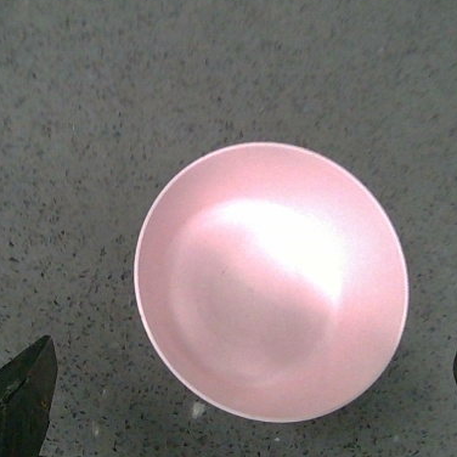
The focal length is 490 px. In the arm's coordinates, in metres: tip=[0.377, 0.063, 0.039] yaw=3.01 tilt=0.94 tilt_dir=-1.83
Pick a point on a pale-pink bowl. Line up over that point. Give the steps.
Pale-pink bowl: at (270, 268)
Spot straight below the gripper: (169, 402)
Gap right in the picture: about 0.049 m
Gap up in the picture: about 0.068 m
Picture right, in the arm's axes = (cos(yaw), sin(yaw)) = (cos(3.01), sin(3.01)) = (-0.991, 0.131)
Picture up, in the arm's axes = (-sin(yaw), cos(yaw)) = (-0.131, -0.991)
Move = gap right * picture right + gap up * picture up = 0.049 * (-0.991, 0.131) + 0.068 * (-0.131, -0.991) = (-0.057, -0.061) m
Target = tip + move = (0.377, 0.063) + (-0.057, -0.061) = (0.320, 0.002) m
Length of the move = sqrt((-0.057)^2 + (-0.061)^2) = 0.083 m
Lined up already (within 0.02 m)? 0.083 >= 0.02, so no
